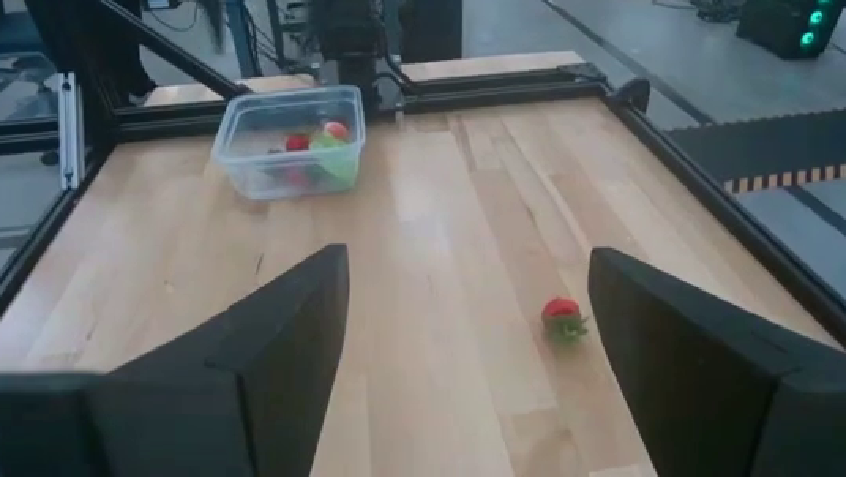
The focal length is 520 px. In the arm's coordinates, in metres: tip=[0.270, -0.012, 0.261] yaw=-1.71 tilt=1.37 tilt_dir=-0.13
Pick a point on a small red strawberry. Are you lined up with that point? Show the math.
Small red strawberry: at (562, 318)
Going straight down, the gripper lands: below the picture
Error right in the picture ≈ 0.089 m
Error up in the picture ≈ 0.218 m
Picture right, in the arm's axes = (cos(yaw), sin(yaw)) = (cos(-1.71), sin(-1.71)) = (-0.139, -0.990)
Picture up, in the arm's axes = (-sin(yaw), cos(yaw)) = (0.990, -0.139)
Move = error right · picture right + error up · picture up = 0.089 · (-0.139, -0.990) + 0.218 · (0.990, -0.139) = (0.203, -0.118) m
Goal = tip + move = (0.270, -0.012) + (0.203, -0.118) = (0.473, -0.130) m
Distance to move = √(0.203² + (-0.118)²) = 0.235 m
Lined up (within 0.02 m)? 0.235 ≥ 0.02, so no
